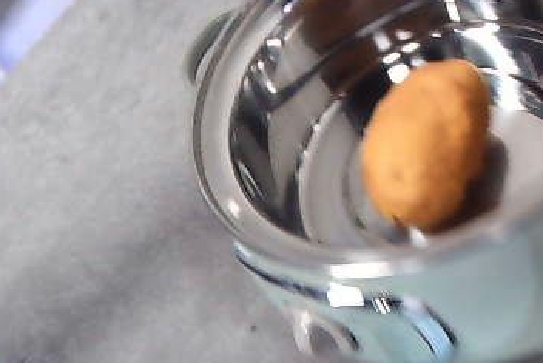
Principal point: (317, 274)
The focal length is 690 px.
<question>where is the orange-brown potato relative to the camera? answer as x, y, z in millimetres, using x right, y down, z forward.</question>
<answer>(54, -65, 354)</answer>
